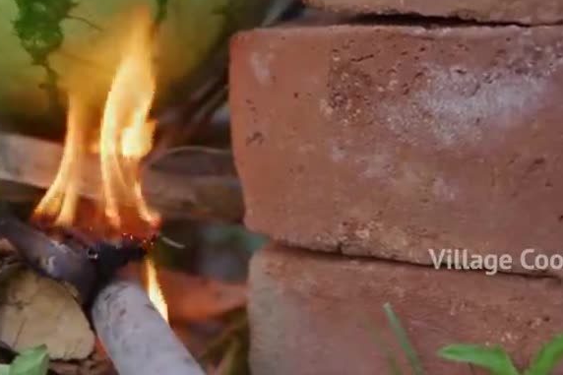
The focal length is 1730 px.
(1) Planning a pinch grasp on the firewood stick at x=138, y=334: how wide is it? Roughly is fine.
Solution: roughly 19 mm
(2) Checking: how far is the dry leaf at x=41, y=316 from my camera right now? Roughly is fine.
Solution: roughly 539 mm
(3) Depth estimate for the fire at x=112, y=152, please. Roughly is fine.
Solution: roughly 525 mm
